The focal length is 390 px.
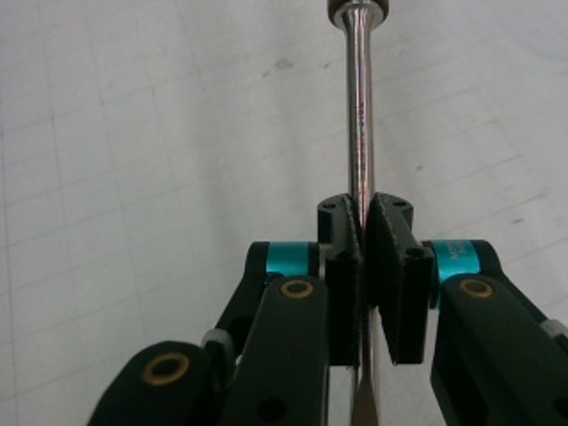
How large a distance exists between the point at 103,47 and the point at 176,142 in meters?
0.07

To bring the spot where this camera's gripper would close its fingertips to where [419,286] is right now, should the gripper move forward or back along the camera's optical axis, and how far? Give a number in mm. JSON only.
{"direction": "back", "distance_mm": 34}

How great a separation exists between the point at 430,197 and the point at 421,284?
8.4cm

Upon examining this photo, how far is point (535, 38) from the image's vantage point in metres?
0.18

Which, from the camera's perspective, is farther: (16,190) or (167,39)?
(167,39)

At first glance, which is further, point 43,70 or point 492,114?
point 43,70

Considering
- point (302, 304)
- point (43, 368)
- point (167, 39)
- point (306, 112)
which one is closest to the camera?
point (302, 304)

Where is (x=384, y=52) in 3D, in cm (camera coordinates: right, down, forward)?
(4.9, -7.8, 18.4)

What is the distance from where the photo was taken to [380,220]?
0.10m

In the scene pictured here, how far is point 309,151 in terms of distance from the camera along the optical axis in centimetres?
16.8

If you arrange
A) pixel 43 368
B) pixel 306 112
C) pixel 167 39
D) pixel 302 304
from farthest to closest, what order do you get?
pixel 167 39, pixel 306 112, pixel 43 368, pixel 302 304

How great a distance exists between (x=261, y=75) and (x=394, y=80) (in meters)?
0.06

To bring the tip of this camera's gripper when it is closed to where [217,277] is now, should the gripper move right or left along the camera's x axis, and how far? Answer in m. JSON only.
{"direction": "left", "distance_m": 0.045}

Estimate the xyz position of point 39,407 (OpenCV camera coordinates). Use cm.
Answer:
(-8.5, 6.8, 14.3)

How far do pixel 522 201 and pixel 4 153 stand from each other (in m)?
0.23

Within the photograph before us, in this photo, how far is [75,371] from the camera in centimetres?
14.6

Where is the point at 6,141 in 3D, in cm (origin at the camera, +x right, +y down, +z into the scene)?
(-12.8, -3.3, 19.0)

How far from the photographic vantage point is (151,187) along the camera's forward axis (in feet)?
0.56

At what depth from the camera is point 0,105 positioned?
7.82 inches

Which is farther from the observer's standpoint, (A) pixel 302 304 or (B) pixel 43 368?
(B) pixel 43 368

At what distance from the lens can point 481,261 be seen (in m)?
0.08

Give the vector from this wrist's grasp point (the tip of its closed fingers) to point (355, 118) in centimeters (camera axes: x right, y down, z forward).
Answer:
(0.3, -3.6, 0.8)

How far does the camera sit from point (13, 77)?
205 millimetres

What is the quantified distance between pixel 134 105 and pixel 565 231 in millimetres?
195

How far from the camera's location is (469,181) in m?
0.15

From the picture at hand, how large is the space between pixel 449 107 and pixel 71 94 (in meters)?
0.18

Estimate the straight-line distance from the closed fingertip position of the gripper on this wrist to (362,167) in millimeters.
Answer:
22
